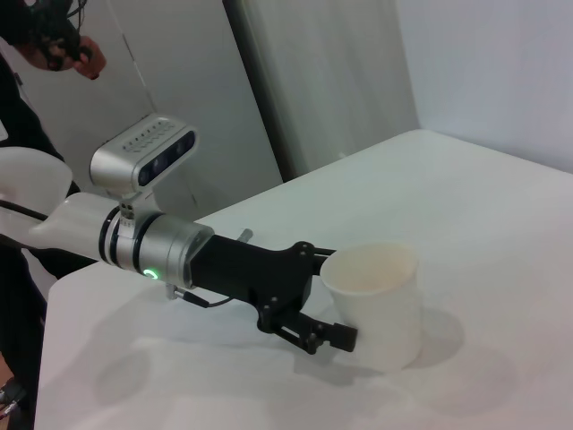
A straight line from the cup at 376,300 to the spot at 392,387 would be 76 mm long.
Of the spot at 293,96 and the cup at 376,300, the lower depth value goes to the cup at 376,300.
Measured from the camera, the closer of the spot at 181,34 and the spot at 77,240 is the spot at 77,240.
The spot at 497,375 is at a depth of 394 mm.
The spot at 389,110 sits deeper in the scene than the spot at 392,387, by 976 mm.
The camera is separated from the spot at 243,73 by 2178 mm.
